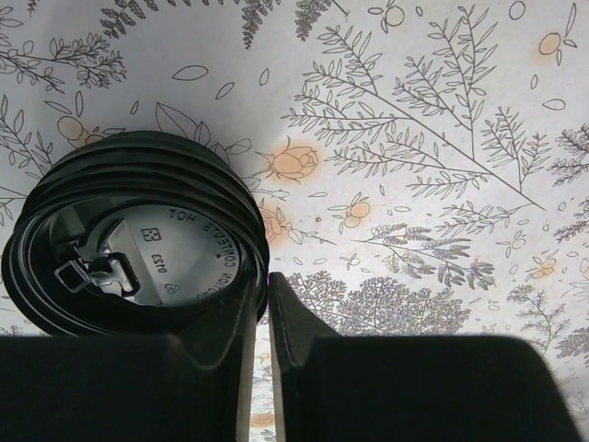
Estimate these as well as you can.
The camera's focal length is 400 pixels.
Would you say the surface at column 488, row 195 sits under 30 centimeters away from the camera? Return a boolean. true
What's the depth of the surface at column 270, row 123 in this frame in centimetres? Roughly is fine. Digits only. 16
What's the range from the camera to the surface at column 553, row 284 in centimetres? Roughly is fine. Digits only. 27
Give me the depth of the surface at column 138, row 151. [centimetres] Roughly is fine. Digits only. 13
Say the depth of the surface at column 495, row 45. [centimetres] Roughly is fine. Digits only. 15
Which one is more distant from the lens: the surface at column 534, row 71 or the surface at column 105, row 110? surface at column 534, row 71
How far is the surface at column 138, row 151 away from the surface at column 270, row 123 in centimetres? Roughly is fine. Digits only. 5
